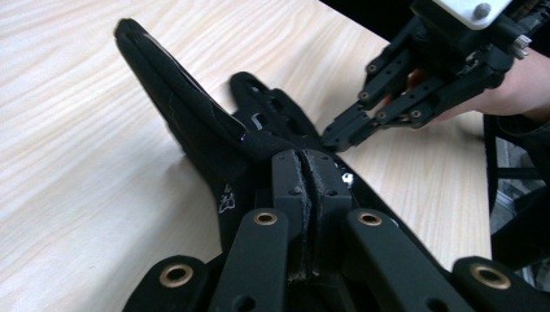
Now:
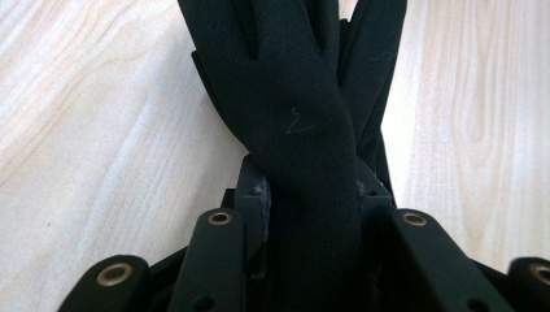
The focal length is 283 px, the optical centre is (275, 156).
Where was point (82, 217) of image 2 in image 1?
[113, 269]
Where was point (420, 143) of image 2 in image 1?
hidden
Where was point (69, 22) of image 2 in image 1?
[146, 133]
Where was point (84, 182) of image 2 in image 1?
[123, 244]
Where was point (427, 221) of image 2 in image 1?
on the gripper
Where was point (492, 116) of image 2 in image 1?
hidden
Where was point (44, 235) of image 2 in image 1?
[84, 277]
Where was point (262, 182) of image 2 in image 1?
on the gripper
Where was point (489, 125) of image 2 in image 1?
hidden
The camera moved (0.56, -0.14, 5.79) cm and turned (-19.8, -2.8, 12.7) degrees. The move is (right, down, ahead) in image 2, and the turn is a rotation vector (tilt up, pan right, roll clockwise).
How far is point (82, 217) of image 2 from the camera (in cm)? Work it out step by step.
Match in image 1: (113, 269)
Lens distortion: small
Corrected for the turn = (113, 269) rotated by (19.8, 2.8, -12.7) degrees = (159, 192)
Shift in x = 159 - 82 = 77 px
Pixels from centre = 159 - 275 = -116 px
Depth = (focal length · move right - pixels from centre · move ahead) / shift = (283 · 0.56 - (-116) · 5.79) / 77 = (158.48 - (-671.64)) / 77 = 830.12 / 77 = 10.8 cm
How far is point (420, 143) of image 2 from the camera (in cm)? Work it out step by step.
Match in image 1: hidden, so can't triangulate
Depth ≈ 14.2 cm
